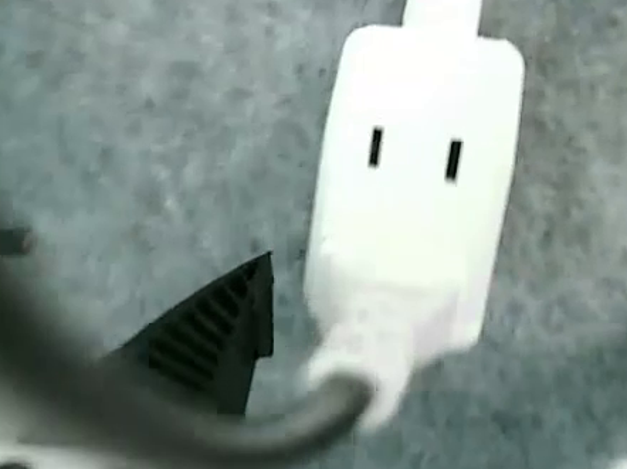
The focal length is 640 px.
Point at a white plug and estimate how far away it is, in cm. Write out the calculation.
Pixel: (426, 104)
Edge pixels: (316, 191), (502, 222)
Span in the image = √((502 - 316)² + (222 - 191)²) = 189 px
True span ≈ 3.0 cm
Distance = focal length · true span / span in the image = 640 · 3.0 / 189 = 10.2 cm
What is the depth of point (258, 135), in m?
0.124
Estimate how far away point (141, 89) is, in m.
0.125
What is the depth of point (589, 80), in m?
0.108
